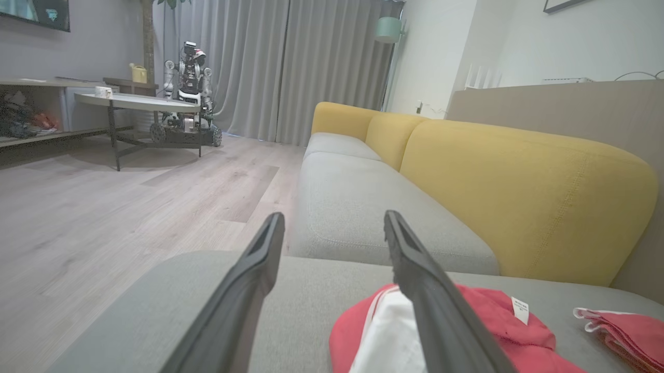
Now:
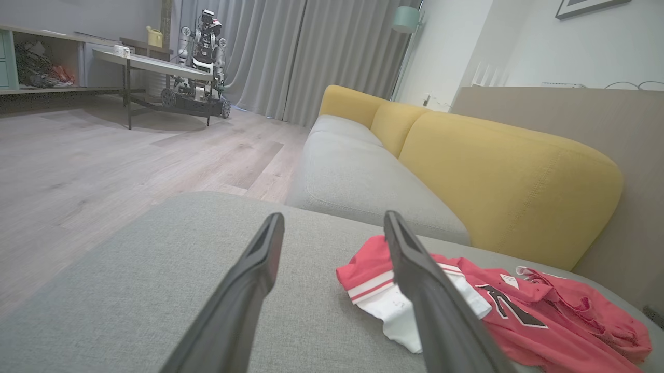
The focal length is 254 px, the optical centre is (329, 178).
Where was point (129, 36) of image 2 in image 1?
[112, 75]
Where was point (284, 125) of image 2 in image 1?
[277, 147]
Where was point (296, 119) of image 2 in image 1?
[289, 139]
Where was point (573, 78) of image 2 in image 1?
[573, 72]
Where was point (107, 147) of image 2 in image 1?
[95, 194]
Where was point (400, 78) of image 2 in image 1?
[389, 87]
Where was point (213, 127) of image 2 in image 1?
[205, 158]
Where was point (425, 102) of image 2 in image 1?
[418, 110]
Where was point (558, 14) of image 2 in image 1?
[546, 8]
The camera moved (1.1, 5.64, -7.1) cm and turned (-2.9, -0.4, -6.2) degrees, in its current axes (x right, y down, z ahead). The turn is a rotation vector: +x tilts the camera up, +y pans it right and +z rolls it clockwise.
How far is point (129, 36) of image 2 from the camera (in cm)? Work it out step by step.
In image 1: (112, 75)
Lens distortion: too large to triangulate
Depth: about 224.0 cm
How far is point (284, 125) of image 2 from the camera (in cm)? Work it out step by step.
In image 1: (277, 147)
Lens distortion: small
With the camera's turn undone = (277, 147) rotated by (2.9, 0.4, 6.2) degrees = (283, 129)
Shift in y = 129 - 125 = 4 px, too small to triangulate
Depth: about 297.5 cm
